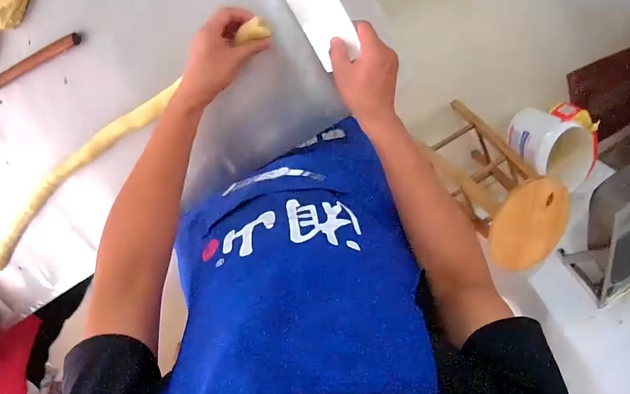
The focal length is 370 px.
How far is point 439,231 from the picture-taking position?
40.8cm

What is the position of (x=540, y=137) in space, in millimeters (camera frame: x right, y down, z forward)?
(886, -234, 1215)

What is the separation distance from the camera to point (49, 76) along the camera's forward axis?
1.632 feet

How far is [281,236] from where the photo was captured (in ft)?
1.293

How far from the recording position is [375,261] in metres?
0.369

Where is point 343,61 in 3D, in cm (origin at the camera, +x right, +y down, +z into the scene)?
(4.0, -17.3, 44.5)

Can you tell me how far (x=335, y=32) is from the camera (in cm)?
45.6

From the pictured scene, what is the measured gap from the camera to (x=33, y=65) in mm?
480

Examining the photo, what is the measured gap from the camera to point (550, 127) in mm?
1189

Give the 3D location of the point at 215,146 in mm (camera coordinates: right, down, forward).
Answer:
(-178, -93, 642)

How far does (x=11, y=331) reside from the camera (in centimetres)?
73.8

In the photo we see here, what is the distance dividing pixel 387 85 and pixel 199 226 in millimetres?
328

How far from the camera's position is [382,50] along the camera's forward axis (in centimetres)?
41.9
